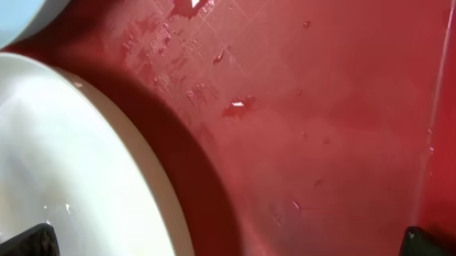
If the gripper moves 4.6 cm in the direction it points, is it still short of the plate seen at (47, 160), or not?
Yes
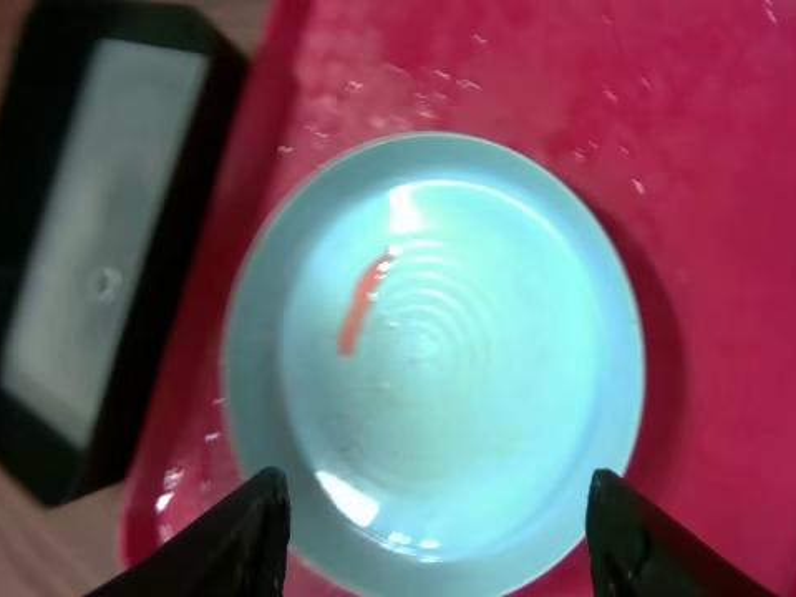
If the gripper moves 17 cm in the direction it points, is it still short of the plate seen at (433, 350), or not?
No
